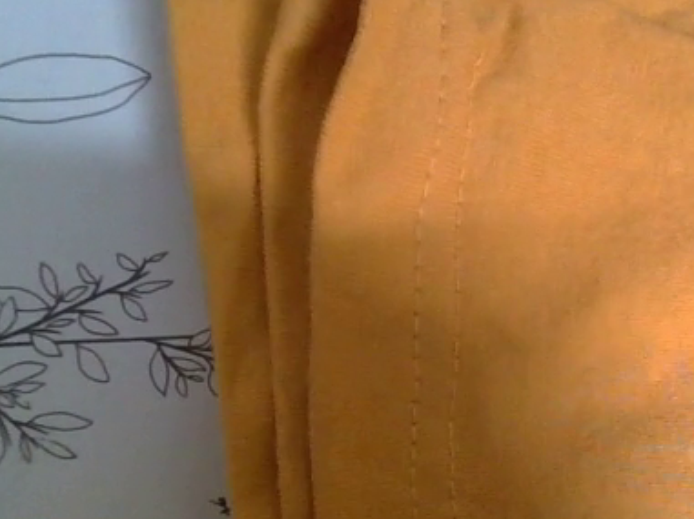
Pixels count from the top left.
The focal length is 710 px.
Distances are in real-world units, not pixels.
Operator: Measure the straight-line distance from the spot at pixel [509, 366] to the spot at pixel [361, 90].
Robot: 0.040 m
Operator: Measure the straight-line distance from the spot at pixel [673, 208] to the spot at pixel [199, 468].
Robot: 0.076 m
Operator: Measure the straight-line distance from the spot at pixel [195, 59] to the spot at pixel [243, 366].
Robot: 0.038 m
Operator: Quick sanity check: the spot at pixel [361, 90] more than 0.07 m out from the camera? Write 1 for yes and 0 for no.
Robot: 1
Operator: Checking: how far is the spot at pixel [509, 366] from my camera right now?
Robot: 0.093 m
Operator: For this image, determine the depth of the spot at pixel [381, 226].
Robot: 0.089 m
Operator: distance from camera to the spot at pixel [243, 366]?
Robot: 0.087 m
Operator: What depth does the camera see the spot at pixel [195, 59] at?
Robot: 0.092 m
